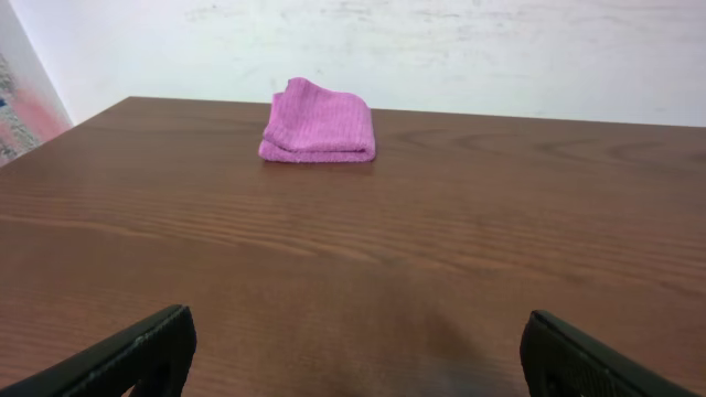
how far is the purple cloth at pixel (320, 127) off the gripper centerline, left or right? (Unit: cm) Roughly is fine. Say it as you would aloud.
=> Left by five centimetres.
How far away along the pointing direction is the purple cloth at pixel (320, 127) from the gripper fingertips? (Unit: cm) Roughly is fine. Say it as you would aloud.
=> Forty-two centimetres.
